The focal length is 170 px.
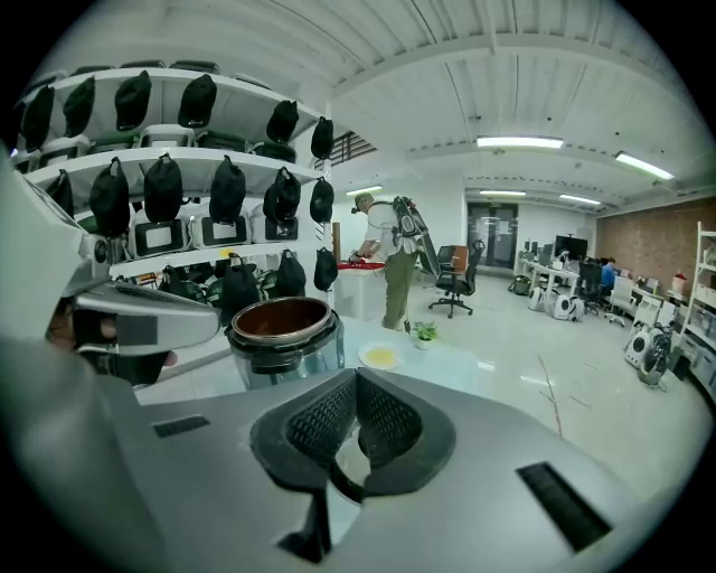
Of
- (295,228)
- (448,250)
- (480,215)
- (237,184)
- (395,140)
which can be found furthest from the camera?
(480,215)

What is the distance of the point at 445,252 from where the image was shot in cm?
349.6

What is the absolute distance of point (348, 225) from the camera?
16.316 feet

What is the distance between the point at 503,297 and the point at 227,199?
14.354 feet

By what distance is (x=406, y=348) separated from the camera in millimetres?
572

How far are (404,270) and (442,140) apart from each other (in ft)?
8.990

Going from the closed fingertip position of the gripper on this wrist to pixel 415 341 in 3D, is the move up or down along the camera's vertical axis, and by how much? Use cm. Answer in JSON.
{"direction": "down", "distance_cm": 16.1}

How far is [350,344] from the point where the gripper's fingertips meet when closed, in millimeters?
535

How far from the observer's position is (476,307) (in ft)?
8.321

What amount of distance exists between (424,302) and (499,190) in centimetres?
366.2

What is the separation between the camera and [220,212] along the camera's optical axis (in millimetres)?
532

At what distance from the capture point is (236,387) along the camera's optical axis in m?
0.412

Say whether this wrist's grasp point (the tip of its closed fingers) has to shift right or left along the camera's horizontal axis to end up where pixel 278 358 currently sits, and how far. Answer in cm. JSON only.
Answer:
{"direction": "left", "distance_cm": 11.8}

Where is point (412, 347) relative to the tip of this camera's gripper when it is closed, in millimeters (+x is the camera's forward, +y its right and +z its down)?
(469, 212, 179)

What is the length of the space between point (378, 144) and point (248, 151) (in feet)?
8.418

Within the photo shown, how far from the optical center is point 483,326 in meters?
1.952

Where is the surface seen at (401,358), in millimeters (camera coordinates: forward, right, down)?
(519, 148, 246)

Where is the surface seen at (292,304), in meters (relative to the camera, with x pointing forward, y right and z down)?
(0.458, -0.179, 0.060)

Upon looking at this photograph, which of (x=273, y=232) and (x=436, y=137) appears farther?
(x=436, y=137)

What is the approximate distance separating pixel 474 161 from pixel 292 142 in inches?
145.10

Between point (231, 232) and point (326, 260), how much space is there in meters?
0.546

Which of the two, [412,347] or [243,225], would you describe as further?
[243,225]

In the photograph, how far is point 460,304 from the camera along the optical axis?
2.392 m

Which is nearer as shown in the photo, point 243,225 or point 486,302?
point 243,225

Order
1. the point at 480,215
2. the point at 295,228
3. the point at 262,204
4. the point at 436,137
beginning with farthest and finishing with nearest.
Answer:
the point at 480,215, the point at 436,137, the point at 295,228, the point at 262,204

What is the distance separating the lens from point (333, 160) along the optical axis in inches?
156.48

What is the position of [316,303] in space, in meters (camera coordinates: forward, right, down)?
(0.440, -0.106, 0.053)
